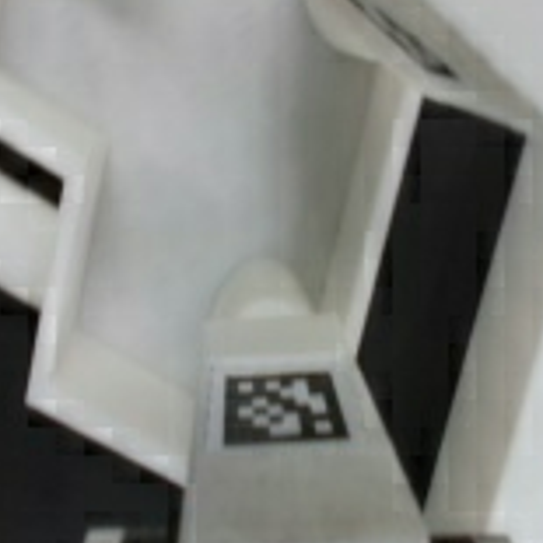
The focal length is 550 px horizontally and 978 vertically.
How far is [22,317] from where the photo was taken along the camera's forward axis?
0.152m

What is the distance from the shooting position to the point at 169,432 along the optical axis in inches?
5.35

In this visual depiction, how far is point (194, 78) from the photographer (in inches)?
5.68

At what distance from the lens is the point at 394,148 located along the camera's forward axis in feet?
0.403

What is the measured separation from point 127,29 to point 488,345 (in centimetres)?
10.9

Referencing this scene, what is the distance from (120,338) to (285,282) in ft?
0.152

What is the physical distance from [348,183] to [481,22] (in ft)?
0.289

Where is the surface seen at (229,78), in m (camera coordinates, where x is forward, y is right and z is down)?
(0.145, -0.011, -0.028)

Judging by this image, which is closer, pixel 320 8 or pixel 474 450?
pixel 320 8

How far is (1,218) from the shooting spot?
0.130 metres

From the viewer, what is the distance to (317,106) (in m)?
0.148

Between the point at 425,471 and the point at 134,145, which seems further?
the point at 425,471

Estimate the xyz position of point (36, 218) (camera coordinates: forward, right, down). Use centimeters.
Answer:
(13.1, -5.6, -0.7)

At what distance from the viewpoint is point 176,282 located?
0.151 meters

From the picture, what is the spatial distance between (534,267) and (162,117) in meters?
0.098

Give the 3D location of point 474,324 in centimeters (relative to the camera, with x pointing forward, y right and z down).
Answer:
(16.4, 5.9, 0.9)

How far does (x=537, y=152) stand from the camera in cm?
15.1

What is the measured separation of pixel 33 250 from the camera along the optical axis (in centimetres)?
13.1

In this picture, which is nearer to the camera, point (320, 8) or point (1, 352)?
point (320, 8)

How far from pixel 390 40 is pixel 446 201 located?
0.064 meters

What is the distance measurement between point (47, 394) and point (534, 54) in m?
0.106
